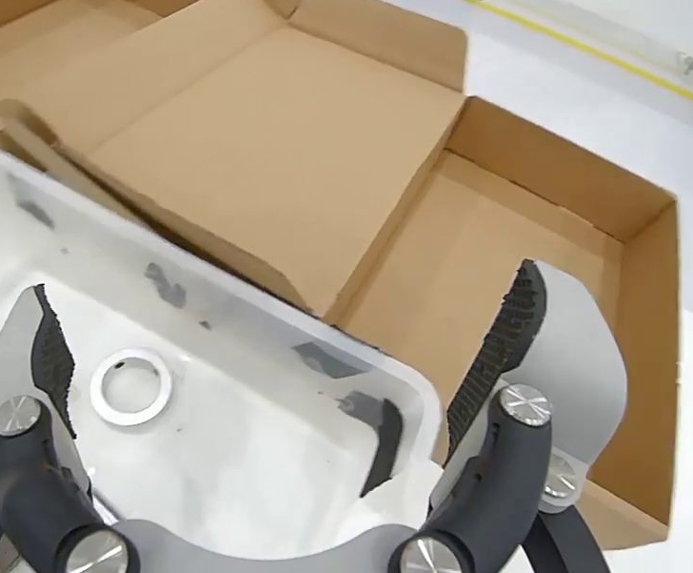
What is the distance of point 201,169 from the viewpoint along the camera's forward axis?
0.322 meters

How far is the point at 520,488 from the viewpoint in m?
0.076

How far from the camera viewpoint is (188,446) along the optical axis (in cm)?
27.2

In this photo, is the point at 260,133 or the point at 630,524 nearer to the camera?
the point at 630,524

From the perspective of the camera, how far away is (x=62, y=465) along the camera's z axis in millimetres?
73

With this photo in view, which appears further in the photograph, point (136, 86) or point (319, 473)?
point (136, 86)

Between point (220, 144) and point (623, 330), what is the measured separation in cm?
37.7

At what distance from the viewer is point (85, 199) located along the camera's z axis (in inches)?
9.85

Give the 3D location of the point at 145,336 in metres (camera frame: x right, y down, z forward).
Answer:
(-0.139, 0.035, 0.299)

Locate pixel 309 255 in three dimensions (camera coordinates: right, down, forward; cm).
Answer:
(-2.7, -2.0, 29.9)

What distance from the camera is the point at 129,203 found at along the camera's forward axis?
0.257 metres

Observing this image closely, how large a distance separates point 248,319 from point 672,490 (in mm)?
251

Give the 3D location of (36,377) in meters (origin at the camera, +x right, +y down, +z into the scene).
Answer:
(-0.063, 0.019, 0.086)

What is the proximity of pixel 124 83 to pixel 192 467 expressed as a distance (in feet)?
0.964

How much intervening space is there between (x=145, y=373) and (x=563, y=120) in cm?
208.1

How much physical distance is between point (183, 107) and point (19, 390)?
0.332 metres

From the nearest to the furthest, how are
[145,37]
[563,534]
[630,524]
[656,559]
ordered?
1. [563,534]
2. [630,524]
3. [656,559]
4. [145,37]

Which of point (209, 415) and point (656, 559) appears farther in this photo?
point (656, 559)

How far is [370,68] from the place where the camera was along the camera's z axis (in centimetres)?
45.1

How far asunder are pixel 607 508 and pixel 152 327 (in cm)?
28.9

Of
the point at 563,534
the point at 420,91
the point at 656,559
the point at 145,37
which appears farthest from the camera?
the point at 420,91

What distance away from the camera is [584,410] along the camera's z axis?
0.090 metres

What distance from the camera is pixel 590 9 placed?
2466mm
